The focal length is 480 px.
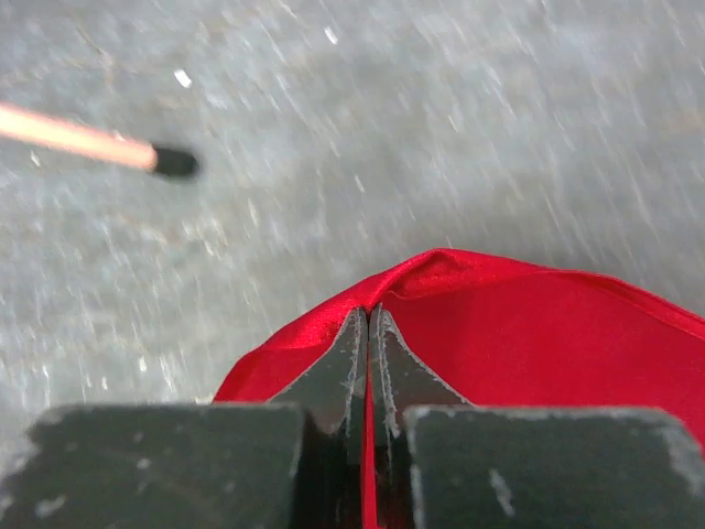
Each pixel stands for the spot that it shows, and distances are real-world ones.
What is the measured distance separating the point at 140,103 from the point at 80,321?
0.464ft

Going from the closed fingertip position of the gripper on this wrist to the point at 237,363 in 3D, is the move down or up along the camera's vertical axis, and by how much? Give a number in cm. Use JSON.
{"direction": "down", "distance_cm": 3.7}

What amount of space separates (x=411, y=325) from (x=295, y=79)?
6.57 inches

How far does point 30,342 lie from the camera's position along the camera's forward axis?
0.985 ft

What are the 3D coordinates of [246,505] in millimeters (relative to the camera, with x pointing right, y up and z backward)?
(-7, -15, -31)

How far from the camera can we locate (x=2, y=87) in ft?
1.086

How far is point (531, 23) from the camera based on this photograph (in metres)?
0.271

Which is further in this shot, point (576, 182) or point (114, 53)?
point (114, 53)

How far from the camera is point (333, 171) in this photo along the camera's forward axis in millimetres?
280

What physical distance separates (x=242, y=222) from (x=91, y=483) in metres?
0.261

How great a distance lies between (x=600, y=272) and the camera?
24.5 centimetres

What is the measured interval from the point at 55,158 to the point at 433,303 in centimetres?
26.1

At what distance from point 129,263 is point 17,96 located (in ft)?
0.481

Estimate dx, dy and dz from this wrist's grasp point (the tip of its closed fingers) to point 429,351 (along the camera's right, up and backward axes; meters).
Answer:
(0.032, -0.025, -0.084)

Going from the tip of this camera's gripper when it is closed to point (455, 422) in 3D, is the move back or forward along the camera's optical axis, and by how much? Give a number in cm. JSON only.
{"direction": "back", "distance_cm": 11.6}

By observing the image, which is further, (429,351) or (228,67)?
(228,67)

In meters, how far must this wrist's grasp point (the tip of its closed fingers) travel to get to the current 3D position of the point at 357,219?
0.131

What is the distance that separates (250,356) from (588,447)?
9.53 inches

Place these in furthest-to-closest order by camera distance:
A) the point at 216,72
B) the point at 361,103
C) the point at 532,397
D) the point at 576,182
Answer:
the point at 216,72 > the point at 361,103 > the point at 576,182 > the point at 532,397

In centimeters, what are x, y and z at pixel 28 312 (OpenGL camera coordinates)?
(-20.1, -3.0, -30.3)

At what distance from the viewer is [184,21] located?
12.33 inches

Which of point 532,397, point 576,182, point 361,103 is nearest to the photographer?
point 532,397

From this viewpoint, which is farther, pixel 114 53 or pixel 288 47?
pixel 114 53

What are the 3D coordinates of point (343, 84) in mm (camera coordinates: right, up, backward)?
(-5, 108, -287)

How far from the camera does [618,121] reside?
0.835 ft

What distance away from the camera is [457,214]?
0.263 metres

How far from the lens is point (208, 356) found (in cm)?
27.8
